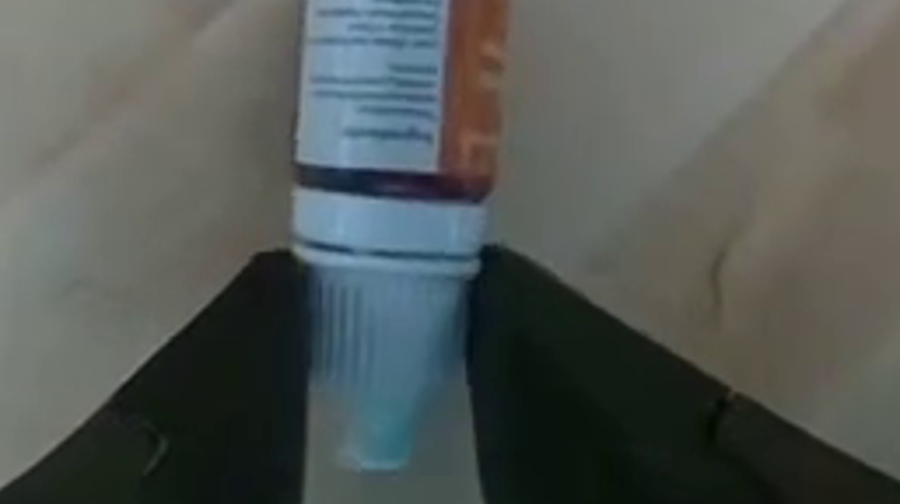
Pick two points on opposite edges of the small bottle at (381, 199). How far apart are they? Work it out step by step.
Actual span ~ 1.7 cm
Endpoints: (295, 193), (483, 206)
Span in the image = sqrt((483 - 295)**2 + (206 - 193)**2) = 188 px
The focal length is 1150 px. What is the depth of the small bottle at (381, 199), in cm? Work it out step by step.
Depth = focal length * actual span / span in the image = 1150 * 1.7 / 188 = 10.4 cm
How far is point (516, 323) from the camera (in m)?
0.089
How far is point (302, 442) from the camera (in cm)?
9.3
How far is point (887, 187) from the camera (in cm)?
12.0
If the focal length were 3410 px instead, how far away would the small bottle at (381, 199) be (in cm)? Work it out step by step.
Depth = focal length * actual span / span in the image = 3410 * 1.7 / 188 = 30.8 cm
